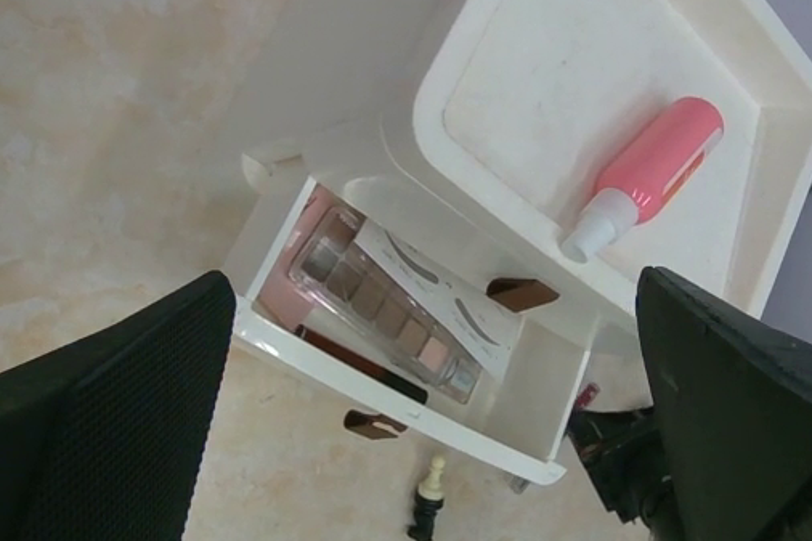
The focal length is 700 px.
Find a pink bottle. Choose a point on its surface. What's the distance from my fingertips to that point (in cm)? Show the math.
Where the fingertips would meet: at (435, 285), depth: about 14.9 cm
Pink bottle: at (652, 166), depth: about 34.0 cm
Forward = object depth - fingertip depth = 34.0 - 14.9 = 19.1 cm
Right of the fingertips: about 10.6 cm
Down from the fingertips: about -3.3 cm
Total distance = sqrt(forward^2 + right^2 + down^2) = sqrt(19.1^2 + 10.6^2 + (-3.3)^2) = 22.1 cm
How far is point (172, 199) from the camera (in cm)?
46.3
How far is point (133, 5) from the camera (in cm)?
45.5
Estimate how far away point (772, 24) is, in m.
0.40
